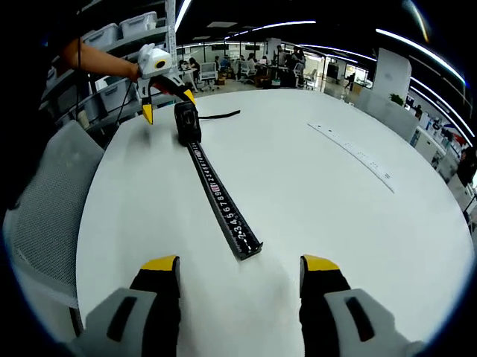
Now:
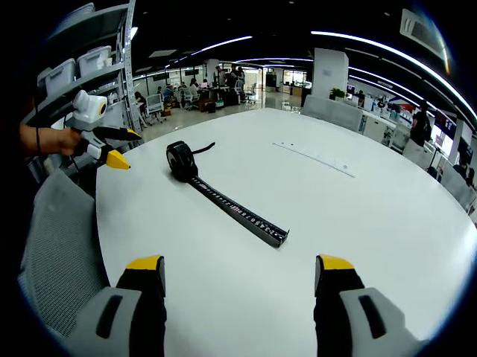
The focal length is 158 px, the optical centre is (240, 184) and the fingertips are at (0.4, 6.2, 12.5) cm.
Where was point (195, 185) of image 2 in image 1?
[191, 151]
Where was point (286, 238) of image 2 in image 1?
[256, 253]
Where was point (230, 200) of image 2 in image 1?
[216, 176]
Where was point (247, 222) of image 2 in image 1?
[219, 210]
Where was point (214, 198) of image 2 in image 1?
[200, 170]
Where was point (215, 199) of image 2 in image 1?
[201, 171]
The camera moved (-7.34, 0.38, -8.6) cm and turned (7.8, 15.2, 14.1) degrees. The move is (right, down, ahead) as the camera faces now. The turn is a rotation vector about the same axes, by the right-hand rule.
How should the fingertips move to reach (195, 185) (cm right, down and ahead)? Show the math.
In image 1: (191, 151)
Lens distortion: small
Corrected for the turn = (191, 151) rotated by (-7.8, -15.2, -14.1) degrees = (136, 190)
Shift in x = 136 - 195 = -59 px
Pixels from centre = 136 - 240 = -104 px
Depth = (focal length · move right - pixels from centre · move ahead) / shift = (158 · (-7.34) - (-104) · (-8.6)) / (-59) = (-1159.72 - 894.4) / (-59) = -2054.12 / (-59) = 34.8 cm
Right of the camera ≈ -10.2 cm
Down from the camera ≈ 0.3 cm
From the fingertips = (right, down, depth) - fingertips = (-10.2, 0.3, 34.8) - (0.4, 6.2, 12.5) = (-10.6, -5.9, 22.3) cm
Between the fingers? no
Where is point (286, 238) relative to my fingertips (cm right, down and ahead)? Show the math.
In image 1: (256, 253)
Lens distortion: small
Corrected for the turn = (256, 253) rotated by (-7.8, -15.2, -14.1) degrees = (234, 278)
Shift in x = 234 - 286 = -52 px
Pixels from centre = 234 - 240 = -6 px
Depth = (focal length · move right - pixels from centre · move ahead) / shift = (158 · (-7.34) - (-6) · (-8.6)) / (-52) = (-1159.72 - 51.6) / (-52) = -1211.32 / (-52) = 23.3 cm
Right of the camera ≈ 7.2 cm
Down from the camera ≈ 8.7 cm
From the fingertips = (right, down, depth) - fingertips = (7.2, 8.7, 23.3) - (0.4, 6.2, 12.5) = (6.8, 2.5, 10.8) cm
Between the fingers? no
